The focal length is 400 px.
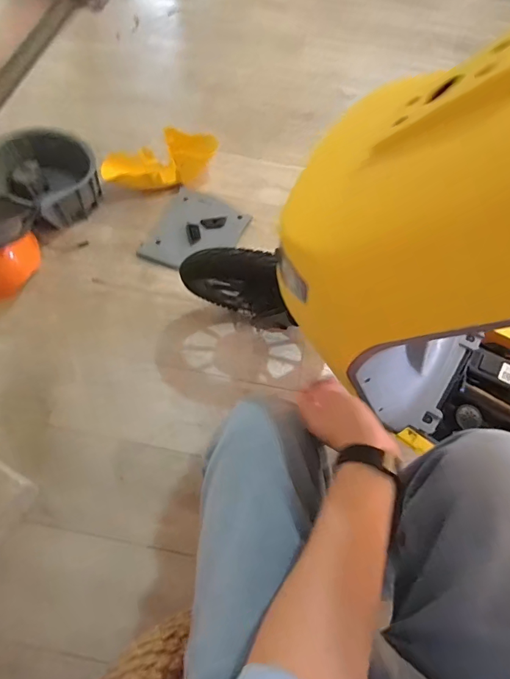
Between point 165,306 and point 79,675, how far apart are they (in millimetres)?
805

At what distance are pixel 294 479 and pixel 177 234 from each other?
89.1cm

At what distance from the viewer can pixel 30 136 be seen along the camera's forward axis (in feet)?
3.772

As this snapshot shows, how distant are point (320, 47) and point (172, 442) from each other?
5.830ft

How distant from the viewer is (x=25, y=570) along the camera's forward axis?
796 millimetres

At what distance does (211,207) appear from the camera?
120.0 cm

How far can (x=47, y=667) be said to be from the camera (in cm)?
77.3

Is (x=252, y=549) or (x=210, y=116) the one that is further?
(x=210, y=116)

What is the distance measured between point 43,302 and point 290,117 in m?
1.013

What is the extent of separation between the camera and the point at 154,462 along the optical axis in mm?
905

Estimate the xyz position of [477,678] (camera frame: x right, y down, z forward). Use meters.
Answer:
(0.197, 0.300, 0.357)

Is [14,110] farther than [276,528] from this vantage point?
Yes

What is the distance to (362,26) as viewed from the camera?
1805 mm

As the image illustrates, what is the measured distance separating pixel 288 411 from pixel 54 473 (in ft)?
2.152

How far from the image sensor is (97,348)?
1.038 meters

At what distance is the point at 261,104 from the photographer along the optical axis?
1.409 m

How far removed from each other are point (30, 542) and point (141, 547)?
21.9 cm

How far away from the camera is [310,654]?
29.2 centimetres

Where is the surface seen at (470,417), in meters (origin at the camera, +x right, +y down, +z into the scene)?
(0.401, 0.145, 0.751)

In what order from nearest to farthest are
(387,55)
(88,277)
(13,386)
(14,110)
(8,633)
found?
(8,633) < (13,386) < (88,277) < (14,110) < (387,55)

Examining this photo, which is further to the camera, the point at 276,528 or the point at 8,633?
the point at 8,633

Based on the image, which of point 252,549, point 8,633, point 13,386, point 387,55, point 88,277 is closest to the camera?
point 252,549

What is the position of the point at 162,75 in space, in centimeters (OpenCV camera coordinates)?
(-34.8, -99.4, 151.8)
